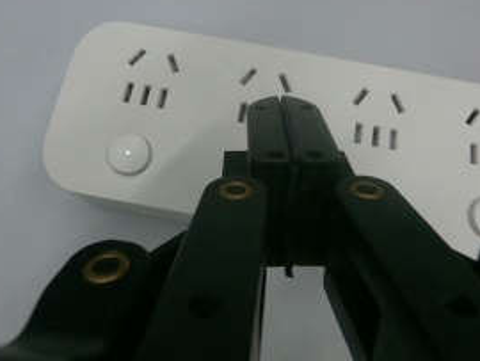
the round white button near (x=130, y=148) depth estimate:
5 inches
